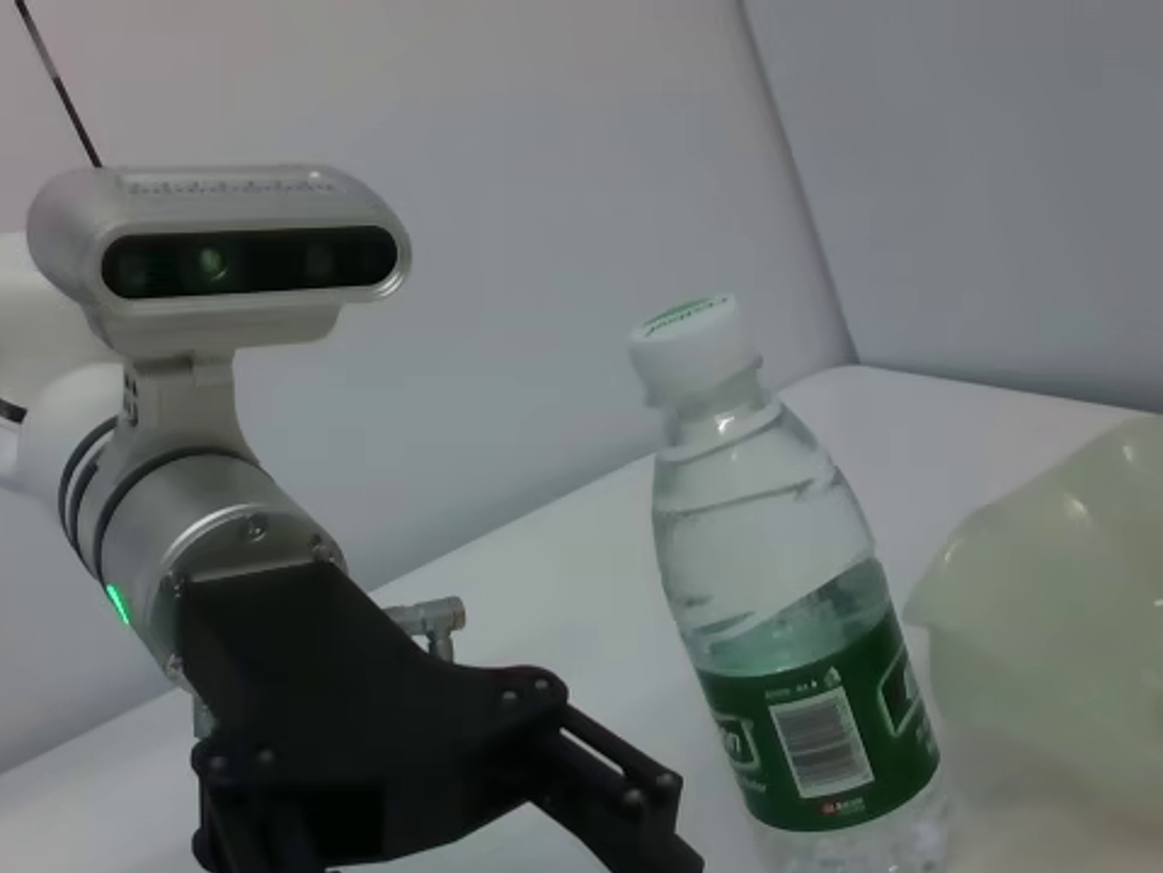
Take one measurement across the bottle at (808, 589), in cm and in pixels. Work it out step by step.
Actual size ≈ 5.7 cm
Edge pixels: (682, 630), (880, 567)
Size in pixels = sqrt((880 - 682)^2 + (630 - 567)^2) = 208 px
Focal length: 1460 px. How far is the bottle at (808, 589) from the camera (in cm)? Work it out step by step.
Distance from the camera = focal length * actual size / size in pixels = 1460 * 5.7 / 208 = 40.0 cm
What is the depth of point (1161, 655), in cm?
48.1
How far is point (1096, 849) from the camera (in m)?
0.419
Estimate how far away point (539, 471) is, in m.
0.884
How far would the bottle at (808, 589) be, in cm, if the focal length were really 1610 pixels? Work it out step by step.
Distance from the camera = focal length * actual size / size in pixels = 1610 * 5.7 / 208 = 44.1 cm
